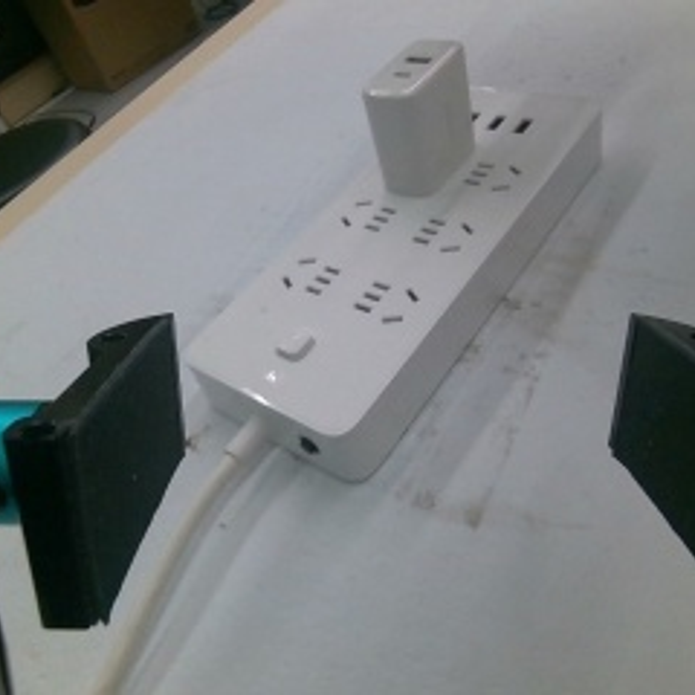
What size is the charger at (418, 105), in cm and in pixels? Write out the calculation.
Actual size ≈ 6.3 cm
Edges: (410, 45), (430, 194)
Size in the image = √((430 - 410)² + (194 - 45)²) = 150 px
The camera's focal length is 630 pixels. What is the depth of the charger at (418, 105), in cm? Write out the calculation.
Distance = focal length × actual size / size in the image = 630 × 6.3 / 150 = 26.5 cm
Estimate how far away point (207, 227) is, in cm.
36.5
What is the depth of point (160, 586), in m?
0.211
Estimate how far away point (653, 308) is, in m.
0.245
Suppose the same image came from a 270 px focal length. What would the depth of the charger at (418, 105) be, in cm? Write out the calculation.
Distance = focal length × actual size / size in the image = 270 × 6.3 / 150 = 11.3 cm
